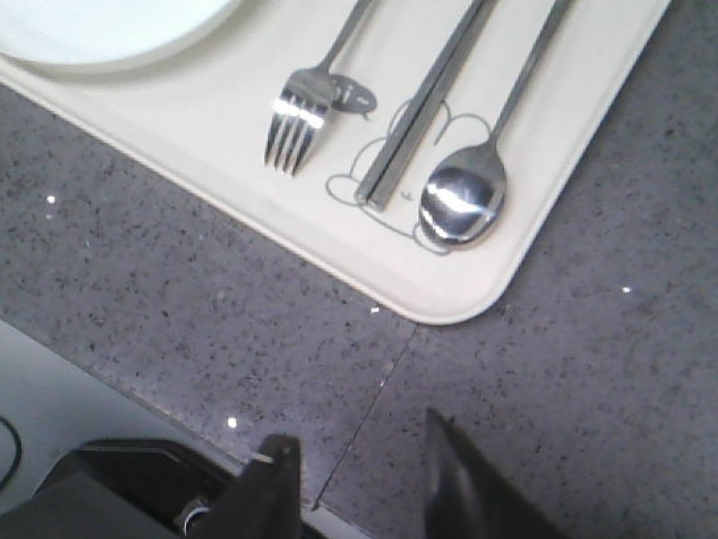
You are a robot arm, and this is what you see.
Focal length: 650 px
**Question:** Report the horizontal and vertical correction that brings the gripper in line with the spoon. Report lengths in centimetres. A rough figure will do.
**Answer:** right by 4, up by 1

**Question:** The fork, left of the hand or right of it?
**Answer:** left

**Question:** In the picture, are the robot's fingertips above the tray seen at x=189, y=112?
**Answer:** no

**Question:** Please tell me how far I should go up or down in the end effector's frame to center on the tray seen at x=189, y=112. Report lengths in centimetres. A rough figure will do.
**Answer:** up by 5

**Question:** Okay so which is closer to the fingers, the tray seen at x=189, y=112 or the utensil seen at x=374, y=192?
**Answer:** utensil

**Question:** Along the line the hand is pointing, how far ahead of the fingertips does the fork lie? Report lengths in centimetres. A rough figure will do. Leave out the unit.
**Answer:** 22

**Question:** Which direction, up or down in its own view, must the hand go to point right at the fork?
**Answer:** up

